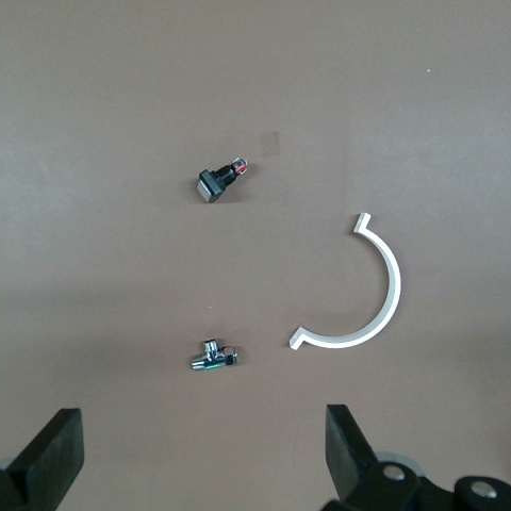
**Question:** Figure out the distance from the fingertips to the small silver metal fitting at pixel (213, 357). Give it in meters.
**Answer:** Roughly 0.380 m

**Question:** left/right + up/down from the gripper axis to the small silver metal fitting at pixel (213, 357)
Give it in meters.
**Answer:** 0.015 m to the left / 0.097 m down

